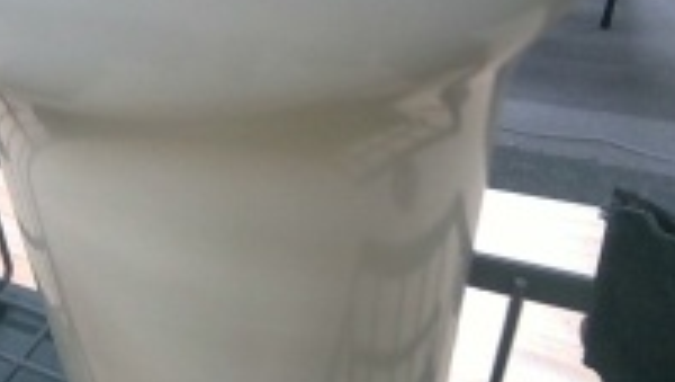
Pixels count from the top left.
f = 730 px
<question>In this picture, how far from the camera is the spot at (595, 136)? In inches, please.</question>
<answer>Roughly 63.0 in.</answer>
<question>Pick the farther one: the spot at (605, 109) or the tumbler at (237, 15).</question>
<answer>The spot at (605, 109).</answer>
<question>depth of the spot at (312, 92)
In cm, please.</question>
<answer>Roughly 7.4 cm.</answer>
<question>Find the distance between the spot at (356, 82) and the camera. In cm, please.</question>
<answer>Roughly 7.5 cm.</answer>
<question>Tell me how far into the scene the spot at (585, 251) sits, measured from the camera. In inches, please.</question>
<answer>Roughly 14.0 in.</answer>
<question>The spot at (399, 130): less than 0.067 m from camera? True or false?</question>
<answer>False.</answer>
